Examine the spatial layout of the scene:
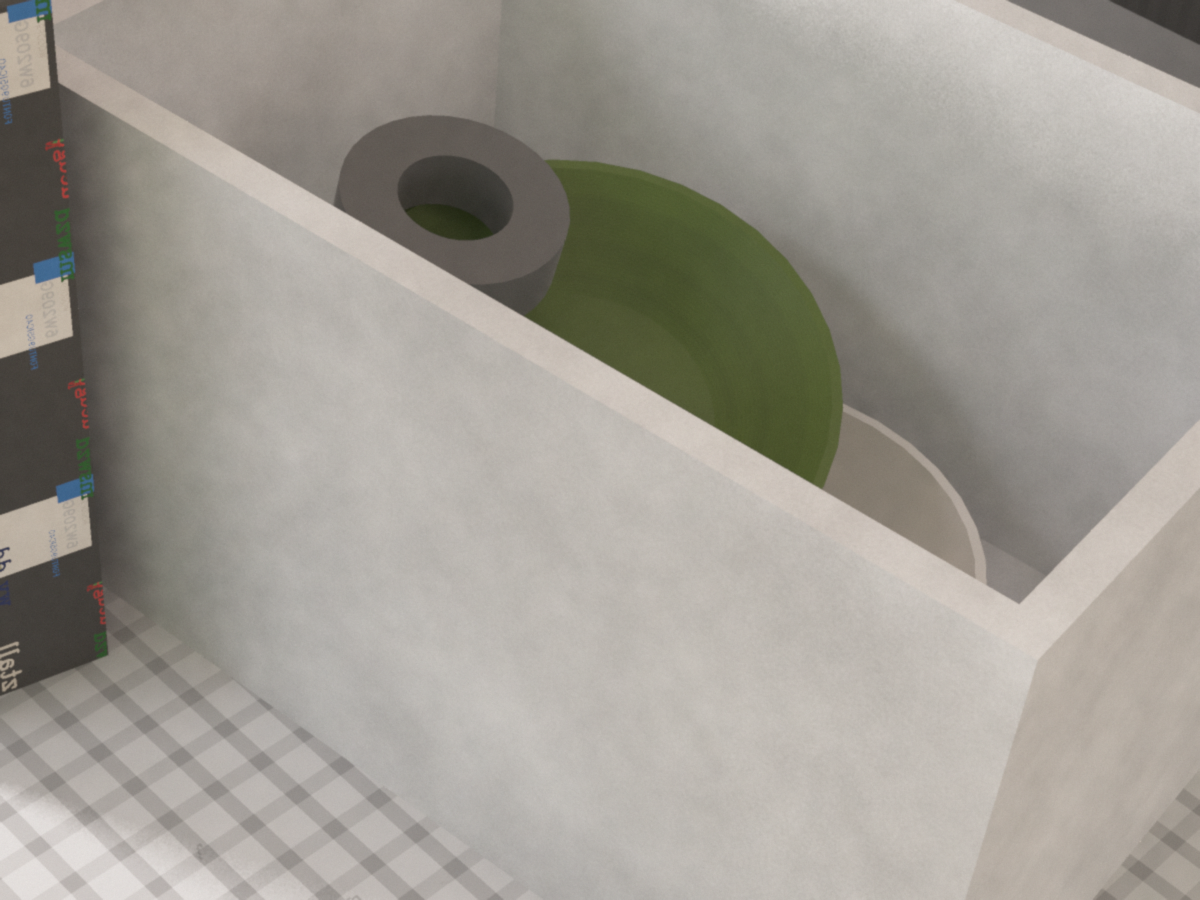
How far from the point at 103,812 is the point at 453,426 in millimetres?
163

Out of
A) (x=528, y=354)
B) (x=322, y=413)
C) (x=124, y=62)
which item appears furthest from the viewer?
(x=124, y=62)

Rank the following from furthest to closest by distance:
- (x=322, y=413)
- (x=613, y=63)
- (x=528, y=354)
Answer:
(x=613, y=63) → (x=322, y=413) → (x=528, y=354)

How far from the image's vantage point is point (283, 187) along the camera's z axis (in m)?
0.53

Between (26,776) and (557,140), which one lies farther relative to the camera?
(557,140)

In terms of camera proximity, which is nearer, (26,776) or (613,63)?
(26,776)

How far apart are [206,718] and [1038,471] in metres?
0.25

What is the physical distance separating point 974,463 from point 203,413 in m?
0.24

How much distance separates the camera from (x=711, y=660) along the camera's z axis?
50.6cm

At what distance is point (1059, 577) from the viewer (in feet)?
1.50

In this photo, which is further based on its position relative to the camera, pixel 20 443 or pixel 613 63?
pixel 613 63

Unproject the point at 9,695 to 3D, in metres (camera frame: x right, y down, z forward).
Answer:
(-0.160, 0.066, 0.636)

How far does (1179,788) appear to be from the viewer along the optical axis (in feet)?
2.10

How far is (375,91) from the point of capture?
0.69 m

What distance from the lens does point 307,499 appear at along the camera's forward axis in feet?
1.89

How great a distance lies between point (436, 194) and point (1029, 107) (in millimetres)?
164

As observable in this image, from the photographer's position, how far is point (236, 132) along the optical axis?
0.65 meters

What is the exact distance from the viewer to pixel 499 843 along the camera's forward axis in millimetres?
601

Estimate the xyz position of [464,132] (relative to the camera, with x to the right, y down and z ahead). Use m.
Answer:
(-0.038, -0.088, 0.652)

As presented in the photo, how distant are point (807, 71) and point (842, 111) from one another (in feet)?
0.05

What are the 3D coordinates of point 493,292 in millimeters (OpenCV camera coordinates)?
(-28, -42, 621)

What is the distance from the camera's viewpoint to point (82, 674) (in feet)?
2.11

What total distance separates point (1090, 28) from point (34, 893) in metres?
0.56
